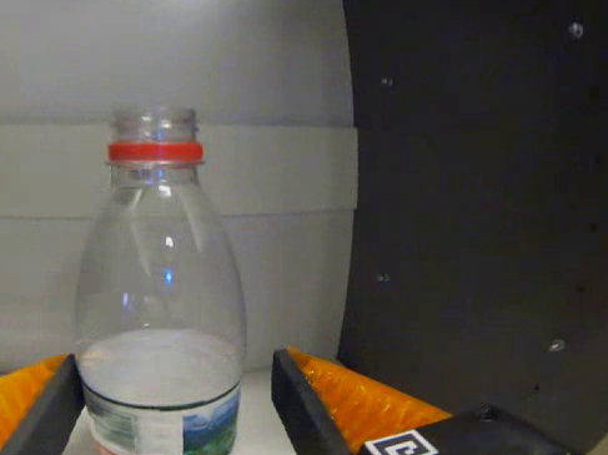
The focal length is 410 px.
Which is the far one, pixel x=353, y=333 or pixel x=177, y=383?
pixel x=353, y=333

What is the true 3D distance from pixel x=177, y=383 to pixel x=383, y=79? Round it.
about 26 centimeters

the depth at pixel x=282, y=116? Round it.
about 30 centimeters

